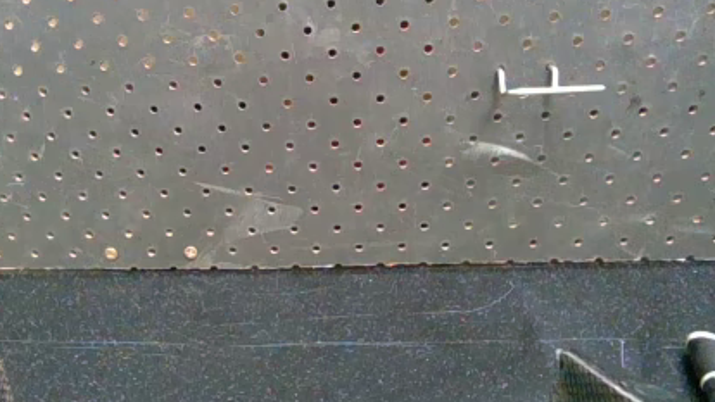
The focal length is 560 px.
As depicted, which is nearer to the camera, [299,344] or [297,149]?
[299,344]

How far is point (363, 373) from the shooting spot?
28.9 centimetres

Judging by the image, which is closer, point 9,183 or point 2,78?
point 2,78

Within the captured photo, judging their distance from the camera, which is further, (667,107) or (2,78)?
(667,107)

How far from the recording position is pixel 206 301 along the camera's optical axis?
32.8 centimetres

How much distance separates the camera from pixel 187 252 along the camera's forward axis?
0.34 meters

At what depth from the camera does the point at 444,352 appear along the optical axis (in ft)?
0.99

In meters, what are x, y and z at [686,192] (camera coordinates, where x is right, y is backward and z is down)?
(0.184, -0.350, -0.005)

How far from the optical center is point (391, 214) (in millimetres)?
345

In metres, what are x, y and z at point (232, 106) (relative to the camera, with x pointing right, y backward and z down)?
(-0.072, -0.313, -0.055)

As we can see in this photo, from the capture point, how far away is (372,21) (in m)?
0.30

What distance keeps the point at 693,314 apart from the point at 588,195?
81mm

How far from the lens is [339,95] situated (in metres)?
0.32

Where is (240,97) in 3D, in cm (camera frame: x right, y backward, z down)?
(-6.7, -31.2, -5.9)

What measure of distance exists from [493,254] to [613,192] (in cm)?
7.6

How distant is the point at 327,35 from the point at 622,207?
0.651ft

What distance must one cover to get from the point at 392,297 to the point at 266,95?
13.8 centimetres

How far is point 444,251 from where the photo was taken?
0.36m

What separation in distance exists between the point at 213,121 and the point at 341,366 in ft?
0.50

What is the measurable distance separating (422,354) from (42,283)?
23.7 cm

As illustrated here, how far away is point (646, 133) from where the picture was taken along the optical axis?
0.34m
